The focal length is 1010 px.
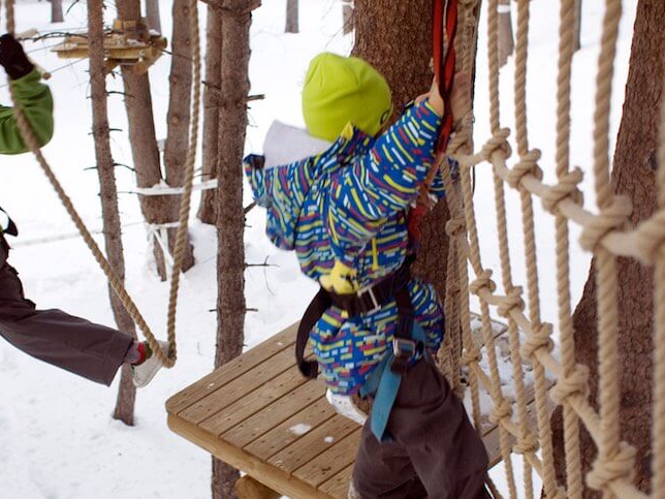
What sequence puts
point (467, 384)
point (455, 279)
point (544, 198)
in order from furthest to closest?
point (467, 384)
point (455, 279)
point (544, 198)

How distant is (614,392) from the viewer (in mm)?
1030

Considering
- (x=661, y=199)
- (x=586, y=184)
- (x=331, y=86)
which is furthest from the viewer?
(x=586, y=184)

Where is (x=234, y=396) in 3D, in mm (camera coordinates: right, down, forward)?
(-243, 364, 2504)

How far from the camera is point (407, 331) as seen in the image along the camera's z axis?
168 cm

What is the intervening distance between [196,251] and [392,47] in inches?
166

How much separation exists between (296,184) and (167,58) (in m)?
12.2

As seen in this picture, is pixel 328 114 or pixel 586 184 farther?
pixel 586 184

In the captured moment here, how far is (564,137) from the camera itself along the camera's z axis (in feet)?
4.11

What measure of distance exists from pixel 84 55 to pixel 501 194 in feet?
11.4

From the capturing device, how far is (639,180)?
2312mm

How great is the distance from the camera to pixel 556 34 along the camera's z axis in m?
13.3

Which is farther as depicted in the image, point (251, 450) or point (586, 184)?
point (586, 184)

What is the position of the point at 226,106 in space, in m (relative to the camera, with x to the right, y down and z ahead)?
(-0.36, -0.49, 3.45)

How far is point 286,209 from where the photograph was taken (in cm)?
162

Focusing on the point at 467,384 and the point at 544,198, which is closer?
the point at 544,198

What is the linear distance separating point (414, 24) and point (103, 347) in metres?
1.02

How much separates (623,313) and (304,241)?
3.47 feet

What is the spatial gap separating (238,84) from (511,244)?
405 centimetres

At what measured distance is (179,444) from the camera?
5046mm

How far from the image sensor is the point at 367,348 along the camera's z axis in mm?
1700

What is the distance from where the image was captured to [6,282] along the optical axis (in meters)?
2.21

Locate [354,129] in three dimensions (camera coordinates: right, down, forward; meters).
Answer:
(0.03, -0.18, 1.54)
